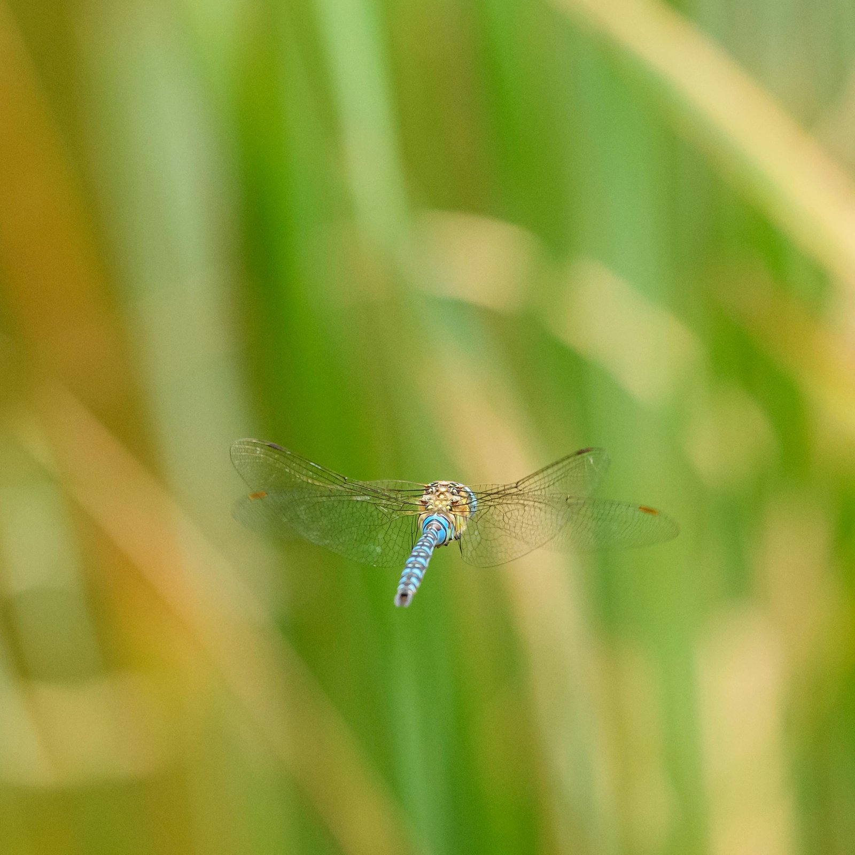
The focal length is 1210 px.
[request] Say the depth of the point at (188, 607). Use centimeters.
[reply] 25 cm
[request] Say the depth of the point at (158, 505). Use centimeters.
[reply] 25 cm
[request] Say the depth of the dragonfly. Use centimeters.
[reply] 24 cm
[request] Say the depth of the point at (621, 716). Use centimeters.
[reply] 25 cm
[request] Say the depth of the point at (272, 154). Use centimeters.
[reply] 21 cm
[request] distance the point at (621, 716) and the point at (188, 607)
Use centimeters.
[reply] 9 cm
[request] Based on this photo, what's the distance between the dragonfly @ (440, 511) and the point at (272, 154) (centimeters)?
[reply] 8 cm
